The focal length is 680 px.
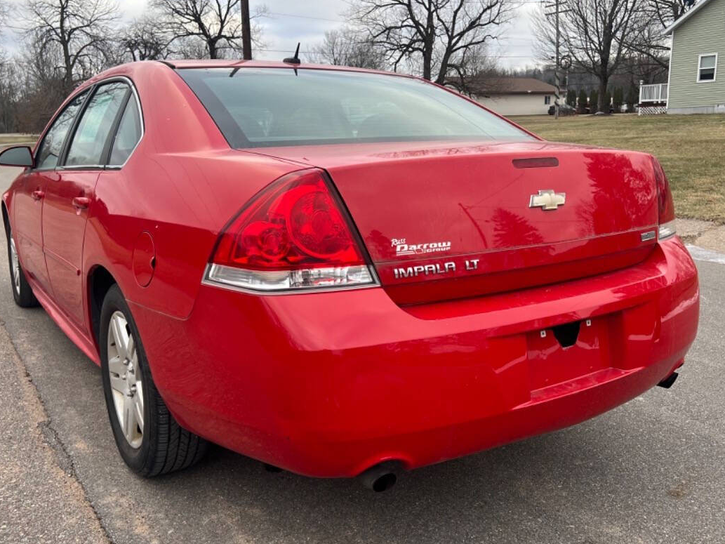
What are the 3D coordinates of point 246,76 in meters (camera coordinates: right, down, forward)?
(-0.49, -0.82, 2.86)

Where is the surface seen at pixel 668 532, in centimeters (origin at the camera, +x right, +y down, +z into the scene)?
(100, 85, 224)

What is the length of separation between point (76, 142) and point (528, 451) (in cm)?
259

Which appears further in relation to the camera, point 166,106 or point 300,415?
point 166,106

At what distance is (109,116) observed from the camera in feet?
10.0

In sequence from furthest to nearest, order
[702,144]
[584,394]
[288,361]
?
[702,144]
[584,394]
[288,361]

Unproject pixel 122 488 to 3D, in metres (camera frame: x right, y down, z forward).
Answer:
(-0.89, 0.80, 2.50)

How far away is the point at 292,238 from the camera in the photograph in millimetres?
1780

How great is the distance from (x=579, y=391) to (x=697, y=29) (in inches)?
1445

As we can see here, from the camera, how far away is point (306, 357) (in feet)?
5.67

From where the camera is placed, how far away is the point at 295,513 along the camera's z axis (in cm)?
235

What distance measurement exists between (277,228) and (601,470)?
1678 millimetres

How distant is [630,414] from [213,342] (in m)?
2.11

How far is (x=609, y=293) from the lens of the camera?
84.8 inches

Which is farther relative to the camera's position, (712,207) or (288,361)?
(712,207)

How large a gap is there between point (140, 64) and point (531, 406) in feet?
7.23

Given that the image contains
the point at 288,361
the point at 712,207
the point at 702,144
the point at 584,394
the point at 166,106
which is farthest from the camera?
the point at 702,144

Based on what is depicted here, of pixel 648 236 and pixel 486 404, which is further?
pixel 648 236

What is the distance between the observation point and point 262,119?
97.8 inches

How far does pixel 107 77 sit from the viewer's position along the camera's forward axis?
129 inches

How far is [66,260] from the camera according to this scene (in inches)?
123

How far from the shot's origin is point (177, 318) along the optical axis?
203cm

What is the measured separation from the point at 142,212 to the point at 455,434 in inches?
49.0
